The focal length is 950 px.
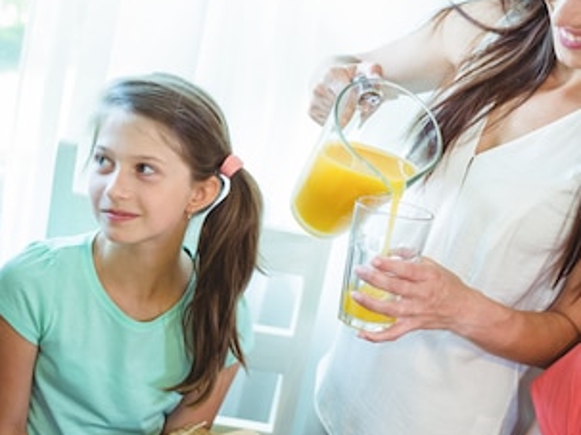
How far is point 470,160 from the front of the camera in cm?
159

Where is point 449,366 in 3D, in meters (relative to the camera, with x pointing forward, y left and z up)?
(1.58, -0.26, -0.25)

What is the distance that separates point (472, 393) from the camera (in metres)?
1.59

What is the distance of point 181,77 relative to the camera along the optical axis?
1803mm

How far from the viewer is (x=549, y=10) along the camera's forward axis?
5.05 feet

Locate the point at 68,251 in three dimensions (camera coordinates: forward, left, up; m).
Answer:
(1.62, 0.38, -0.06)

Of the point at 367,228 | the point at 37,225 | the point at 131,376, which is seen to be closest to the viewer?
the point at 367,228

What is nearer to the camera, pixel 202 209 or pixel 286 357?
pixel 202 209

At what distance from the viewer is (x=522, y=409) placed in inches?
67.0

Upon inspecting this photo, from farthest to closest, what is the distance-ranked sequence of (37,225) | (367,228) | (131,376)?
(37,225)
(131,376)
(367,228)

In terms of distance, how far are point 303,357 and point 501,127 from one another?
0.85 meters

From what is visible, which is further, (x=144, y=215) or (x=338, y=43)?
(x=338, y=43)

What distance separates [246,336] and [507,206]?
540mm

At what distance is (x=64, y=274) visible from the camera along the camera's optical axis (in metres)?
1.59

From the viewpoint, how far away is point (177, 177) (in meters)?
1.60

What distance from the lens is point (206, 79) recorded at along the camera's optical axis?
1974 millimetres

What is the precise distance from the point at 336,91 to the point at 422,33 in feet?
0.86

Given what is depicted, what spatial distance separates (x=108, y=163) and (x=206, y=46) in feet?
1.56

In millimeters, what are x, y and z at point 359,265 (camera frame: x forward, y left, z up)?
(1367, -99, -69)

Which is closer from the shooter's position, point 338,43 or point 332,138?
point 332,138

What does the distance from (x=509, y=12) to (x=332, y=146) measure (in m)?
0.49

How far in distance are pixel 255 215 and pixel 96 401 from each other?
435 millimetres

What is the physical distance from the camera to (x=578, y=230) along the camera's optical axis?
4.90ft
